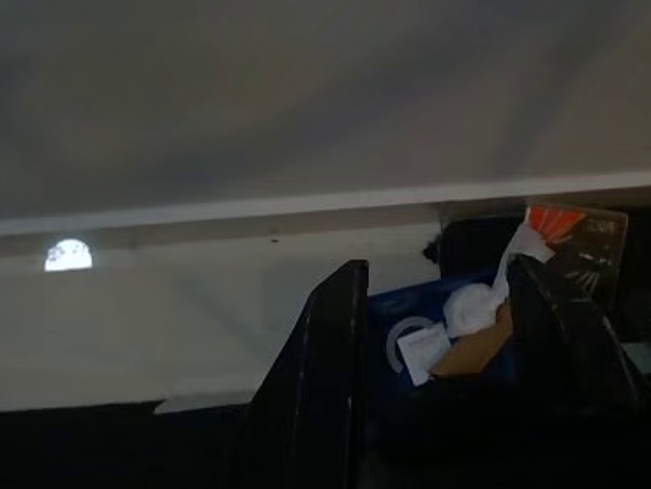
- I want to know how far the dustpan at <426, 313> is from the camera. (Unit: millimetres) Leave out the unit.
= 688
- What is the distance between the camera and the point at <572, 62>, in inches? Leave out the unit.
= 16.3
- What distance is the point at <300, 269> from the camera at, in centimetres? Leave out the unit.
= 71.4
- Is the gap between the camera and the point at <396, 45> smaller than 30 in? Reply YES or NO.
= YES.
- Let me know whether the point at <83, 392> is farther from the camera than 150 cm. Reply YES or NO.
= NO.
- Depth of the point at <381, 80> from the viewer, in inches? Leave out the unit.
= 16.8
